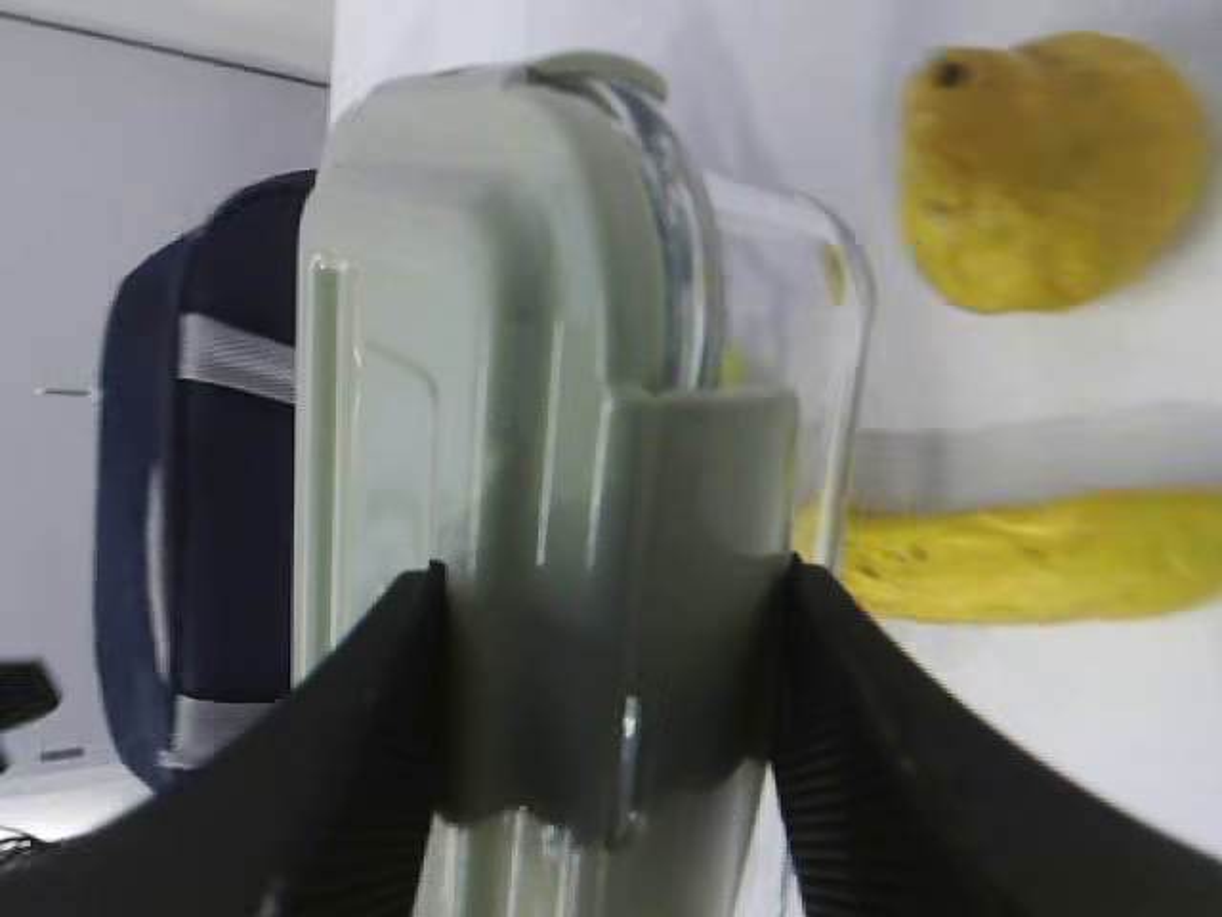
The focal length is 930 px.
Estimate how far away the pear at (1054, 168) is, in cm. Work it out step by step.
Physical size ≈ 6.5 cm
Edge pixels: (1050, 37), (1059, 310)
Size in pixels = √((1059 − 1050)² + (310 − 37)²) = 273 px
Depth = focal length × physical size ÷ size in pixels = 930 × 6.5 ÷ 273 = 22.1 cm
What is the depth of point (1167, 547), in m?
0.224
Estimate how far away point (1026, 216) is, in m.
0.223
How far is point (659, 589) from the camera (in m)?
0.095
